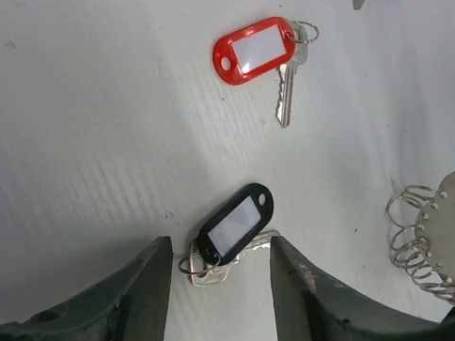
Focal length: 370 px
Q: Trimming the image from the bottom edge upward, which of the black-tag key at pixel (237,224) or the red-tag key at pixel (258,49) stays visible longer?
A: The red-tag key
Q: Measuring in pixels up from the bottom edge of the photo, is the black-tag key at pixel (237,224) at a lesser height than the red-tag key at pixel (258,49)?
A: Yes
